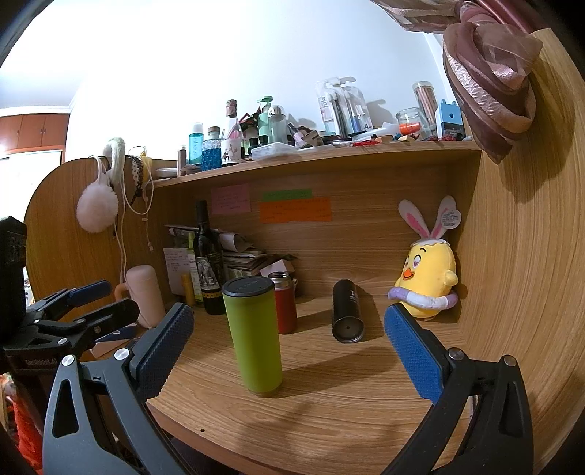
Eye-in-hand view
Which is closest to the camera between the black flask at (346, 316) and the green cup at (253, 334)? The green cup
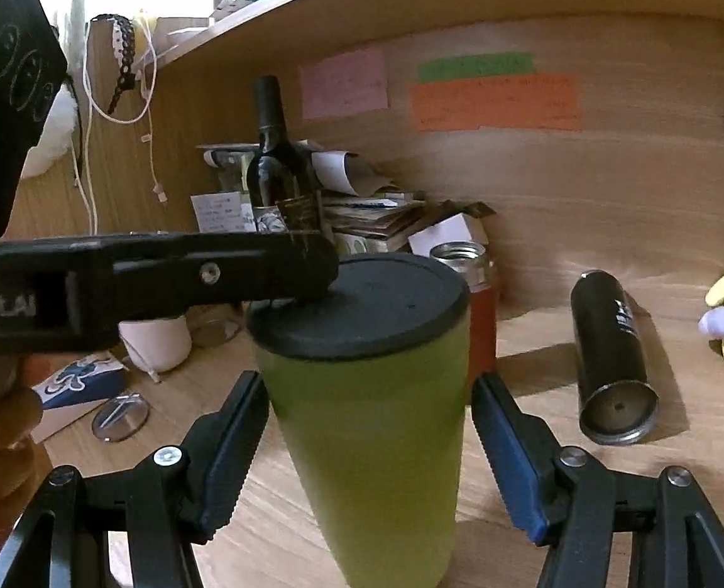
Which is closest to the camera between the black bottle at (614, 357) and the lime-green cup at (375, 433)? The lime-green cup
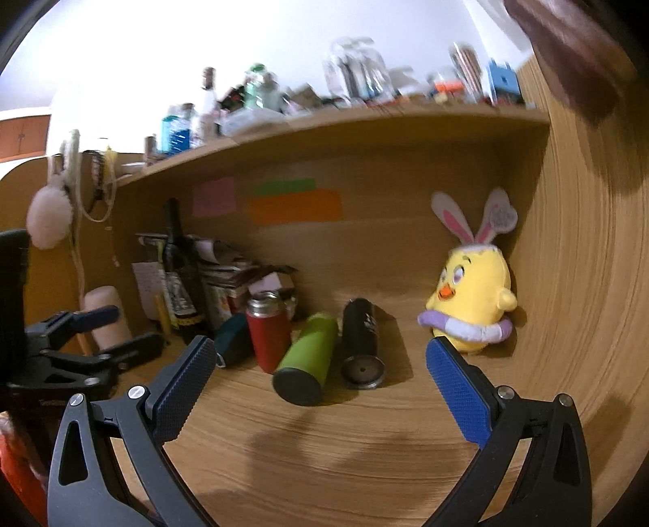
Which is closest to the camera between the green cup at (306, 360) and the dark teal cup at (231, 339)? The green cup
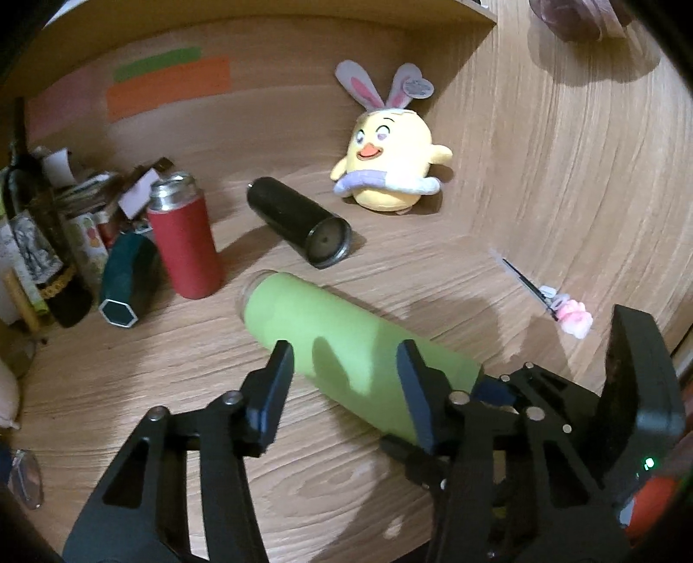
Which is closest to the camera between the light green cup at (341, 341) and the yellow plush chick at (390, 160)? The light green cup
